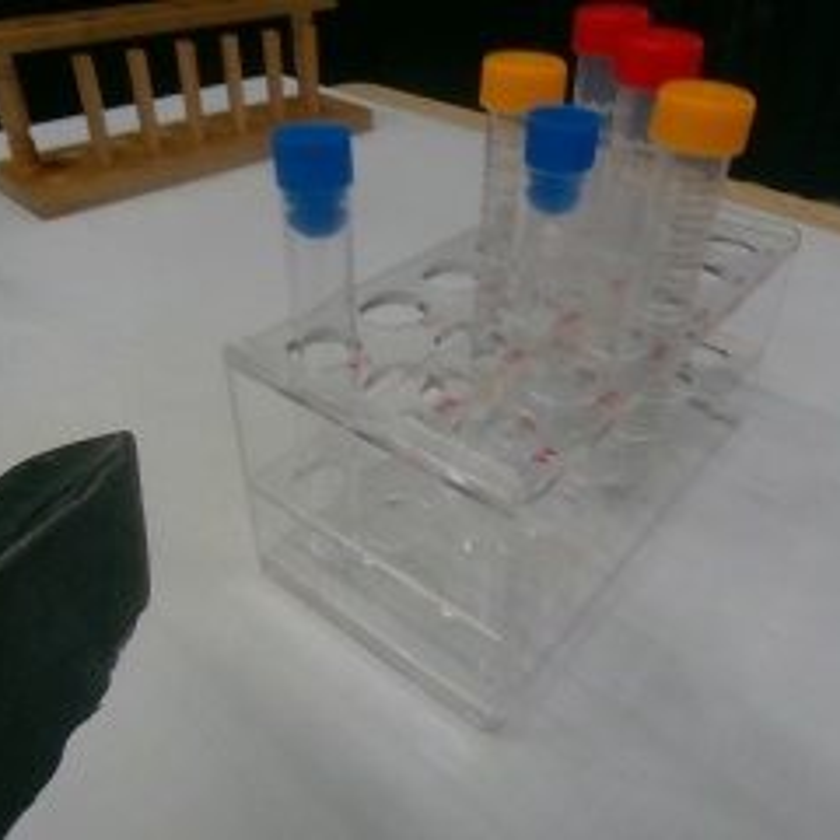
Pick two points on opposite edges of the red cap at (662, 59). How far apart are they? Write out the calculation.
Real span: about 2.0 cm
Opposite edges: (617, 59), (701, 59)
Span in the image = 701 - 617 = 84 px
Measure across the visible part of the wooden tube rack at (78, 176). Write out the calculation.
Real span: about 20.5 cm
Opposite edges: (1, 122), (316, 39)
Span in the image = sqrt((316 - 1)^2 + (122 - 39)^2) = 326 px
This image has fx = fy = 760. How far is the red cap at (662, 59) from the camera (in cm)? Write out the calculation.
Depth = focal length * real span / span in the image = 760 * 2.0 / 84 = 18.1 cm
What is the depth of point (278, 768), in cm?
16.6
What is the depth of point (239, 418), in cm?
18.0
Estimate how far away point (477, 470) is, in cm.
13.8
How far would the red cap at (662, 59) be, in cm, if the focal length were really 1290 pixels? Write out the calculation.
Depth = focal length * real span / span in the image = 1290 * 2.0 / 84 = 30.7 cm
